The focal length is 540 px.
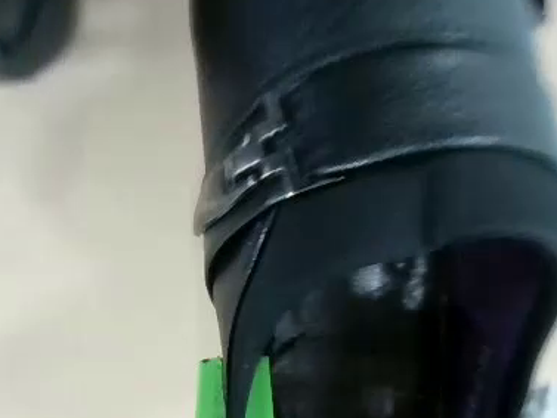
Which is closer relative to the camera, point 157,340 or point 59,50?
point 59,50

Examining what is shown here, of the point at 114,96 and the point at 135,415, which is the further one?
the point at 135,415

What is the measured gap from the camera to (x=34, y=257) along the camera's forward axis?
0.314 meters

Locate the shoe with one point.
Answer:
(377, 130)

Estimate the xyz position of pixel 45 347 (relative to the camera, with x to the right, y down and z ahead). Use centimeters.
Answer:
(-15.6, 9.1, 32.9)

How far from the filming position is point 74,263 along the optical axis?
1.043 feet

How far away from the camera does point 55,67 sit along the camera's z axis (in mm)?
289

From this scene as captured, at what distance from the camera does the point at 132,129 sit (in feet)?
0.993

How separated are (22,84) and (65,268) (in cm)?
11.7

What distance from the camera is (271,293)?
0.333 feet

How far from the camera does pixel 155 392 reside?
1.134 feet

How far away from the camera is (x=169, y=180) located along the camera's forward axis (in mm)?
313

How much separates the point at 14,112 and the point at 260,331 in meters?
0.257

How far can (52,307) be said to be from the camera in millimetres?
323

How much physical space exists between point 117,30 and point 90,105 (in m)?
0.047

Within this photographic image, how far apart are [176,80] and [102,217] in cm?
9.4

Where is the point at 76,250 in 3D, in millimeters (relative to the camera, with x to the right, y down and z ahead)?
(-125, 24, 316)
